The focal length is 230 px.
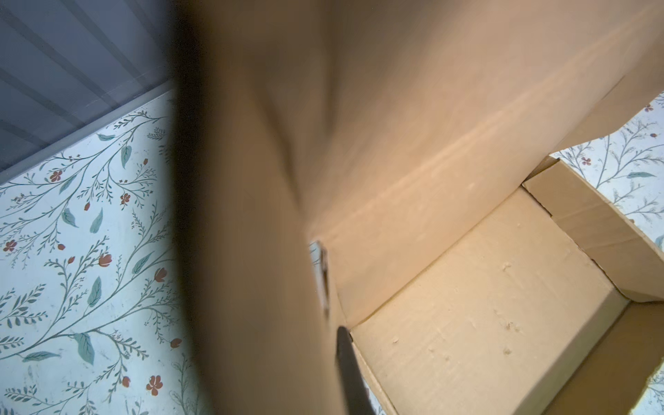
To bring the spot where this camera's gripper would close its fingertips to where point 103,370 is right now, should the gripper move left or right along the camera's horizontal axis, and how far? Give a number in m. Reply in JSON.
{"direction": "left", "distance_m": 0.242}

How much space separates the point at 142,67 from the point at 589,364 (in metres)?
0.65

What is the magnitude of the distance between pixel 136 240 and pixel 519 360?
439 mm

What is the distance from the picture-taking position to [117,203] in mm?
303

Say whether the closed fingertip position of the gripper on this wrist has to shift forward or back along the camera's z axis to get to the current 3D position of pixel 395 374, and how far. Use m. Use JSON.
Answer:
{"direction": "forward", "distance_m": 0.127}

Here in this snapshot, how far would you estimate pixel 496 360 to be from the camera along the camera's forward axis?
225 millimetres

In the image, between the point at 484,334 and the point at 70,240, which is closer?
the point at 484,334

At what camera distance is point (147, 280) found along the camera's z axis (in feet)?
0.90

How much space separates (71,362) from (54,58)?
341 mm

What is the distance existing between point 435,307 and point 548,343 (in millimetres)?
112

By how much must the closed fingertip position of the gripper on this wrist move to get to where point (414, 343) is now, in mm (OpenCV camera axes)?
(81, 74, 135)

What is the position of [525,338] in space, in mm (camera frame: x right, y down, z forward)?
(192, 121, 231)

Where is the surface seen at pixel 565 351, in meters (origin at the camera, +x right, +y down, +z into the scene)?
(0.229, 0.132, 0.228)

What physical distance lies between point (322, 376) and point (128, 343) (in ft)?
0.99

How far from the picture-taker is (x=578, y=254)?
25.8cm

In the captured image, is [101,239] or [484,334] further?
[101,239]

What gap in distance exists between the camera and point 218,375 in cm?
9.8

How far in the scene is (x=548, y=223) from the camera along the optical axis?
0.27 metres

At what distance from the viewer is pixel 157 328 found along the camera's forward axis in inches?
10.15

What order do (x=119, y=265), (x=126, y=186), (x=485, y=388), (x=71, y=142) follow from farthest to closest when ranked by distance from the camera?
(x=71, y=142) → (x=126, y=186) → (x=119, y=265) → (x=485, y=388)

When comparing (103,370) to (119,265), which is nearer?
(103,370)

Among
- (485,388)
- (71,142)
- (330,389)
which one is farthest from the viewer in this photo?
(71,142)

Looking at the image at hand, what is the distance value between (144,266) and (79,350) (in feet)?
0.32

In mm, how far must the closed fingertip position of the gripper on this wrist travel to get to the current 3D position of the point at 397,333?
167

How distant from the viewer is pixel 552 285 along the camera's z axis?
0.25 metres

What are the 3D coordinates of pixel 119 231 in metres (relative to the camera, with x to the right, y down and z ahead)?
(-0.267, 0.028, 0.291)

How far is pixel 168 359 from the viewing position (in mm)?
249
